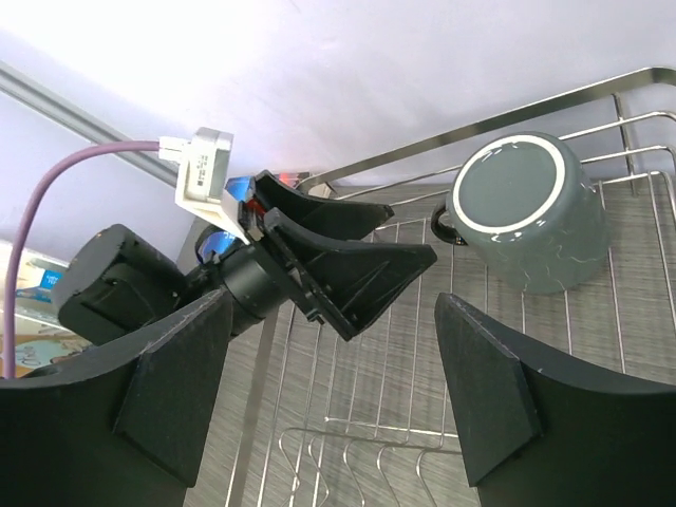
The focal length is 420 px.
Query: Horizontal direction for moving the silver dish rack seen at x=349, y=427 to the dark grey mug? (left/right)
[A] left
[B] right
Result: [B] right
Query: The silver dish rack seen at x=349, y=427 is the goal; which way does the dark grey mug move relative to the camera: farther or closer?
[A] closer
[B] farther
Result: [B] farther
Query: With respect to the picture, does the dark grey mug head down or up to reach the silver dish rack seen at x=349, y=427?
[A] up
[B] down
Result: [B] down
